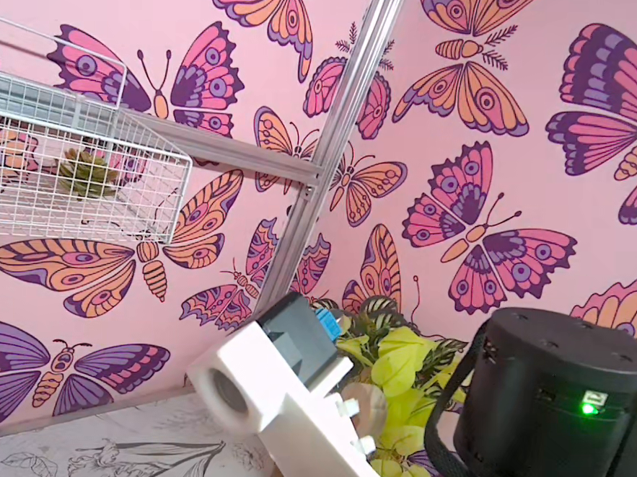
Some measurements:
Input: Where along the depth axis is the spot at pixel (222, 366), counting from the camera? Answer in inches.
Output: Roughly 6.1 inches
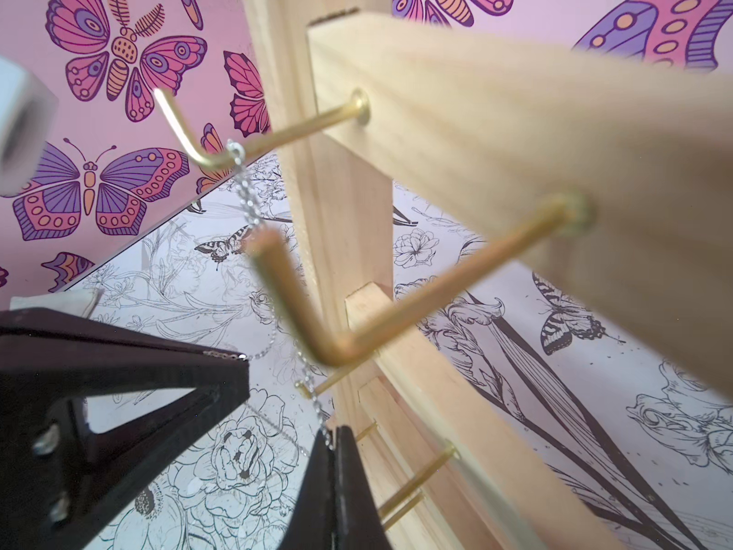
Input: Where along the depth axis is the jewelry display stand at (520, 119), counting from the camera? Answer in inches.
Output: Roughly 1.8 inches
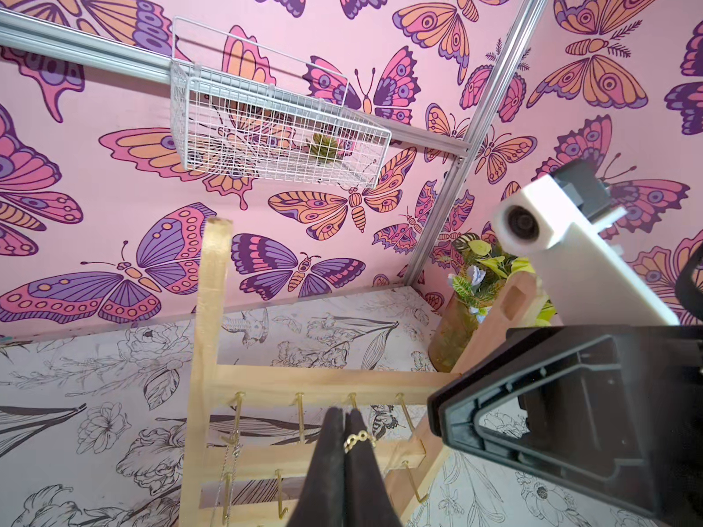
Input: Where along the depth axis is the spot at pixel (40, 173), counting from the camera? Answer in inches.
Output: Roughly 14.9 inches
